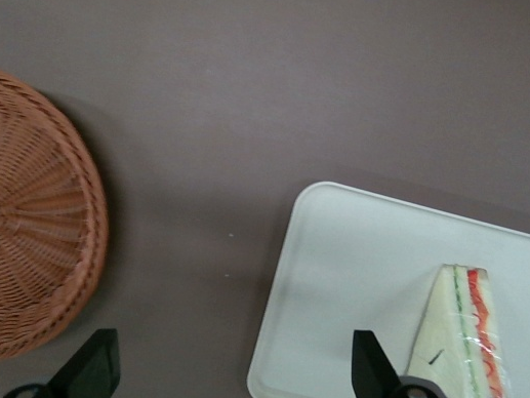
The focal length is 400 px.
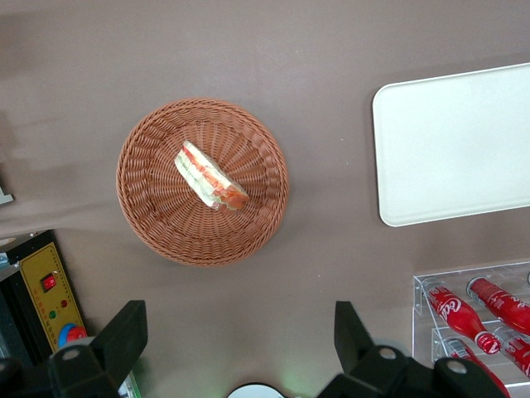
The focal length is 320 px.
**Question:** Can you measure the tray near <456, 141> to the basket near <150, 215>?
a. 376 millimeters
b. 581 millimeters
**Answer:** b

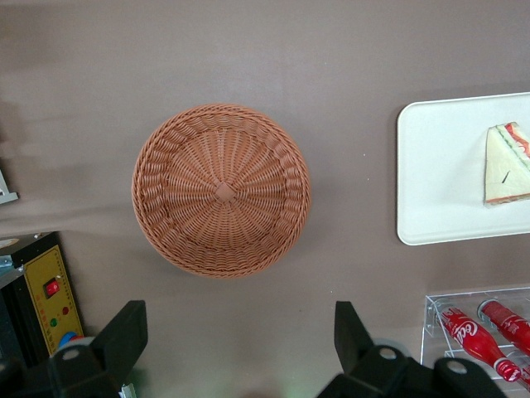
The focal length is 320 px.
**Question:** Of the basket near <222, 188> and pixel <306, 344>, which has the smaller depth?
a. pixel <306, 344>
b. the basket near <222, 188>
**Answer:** b

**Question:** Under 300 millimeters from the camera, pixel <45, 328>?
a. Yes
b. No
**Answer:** b

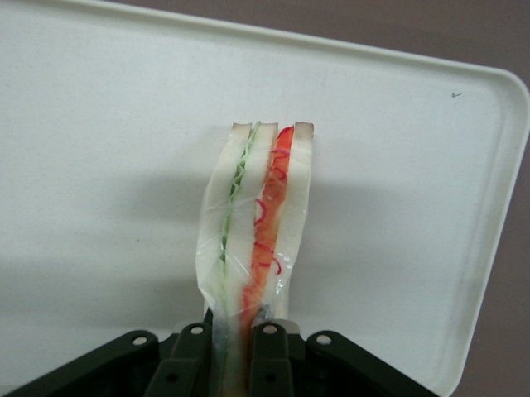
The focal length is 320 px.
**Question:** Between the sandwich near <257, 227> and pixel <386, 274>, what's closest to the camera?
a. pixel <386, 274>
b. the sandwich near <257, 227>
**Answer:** b

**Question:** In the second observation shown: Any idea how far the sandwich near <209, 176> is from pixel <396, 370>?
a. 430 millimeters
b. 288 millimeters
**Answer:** a

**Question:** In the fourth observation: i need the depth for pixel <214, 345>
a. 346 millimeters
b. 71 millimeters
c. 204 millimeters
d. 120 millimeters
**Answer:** d

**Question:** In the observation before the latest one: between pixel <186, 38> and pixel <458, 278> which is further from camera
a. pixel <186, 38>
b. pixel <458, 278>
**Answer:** b

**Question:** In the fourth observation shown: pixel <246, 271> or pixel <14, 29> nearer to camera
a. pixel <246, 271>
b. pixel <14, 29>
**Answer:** a

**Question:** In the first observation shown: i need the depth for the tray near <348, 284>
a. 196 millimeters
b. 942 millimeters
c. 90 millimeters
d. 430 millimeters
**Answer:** d

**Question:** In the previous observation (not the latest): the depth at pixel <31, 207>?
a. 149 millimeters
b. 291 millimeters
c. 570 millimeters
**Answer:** c

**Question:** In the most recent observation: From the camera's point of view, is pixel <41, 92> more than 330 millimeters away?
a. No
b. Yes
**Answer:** a

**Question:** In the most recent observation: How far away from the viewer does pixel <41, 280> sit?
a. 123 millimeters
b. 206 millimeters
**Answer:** b

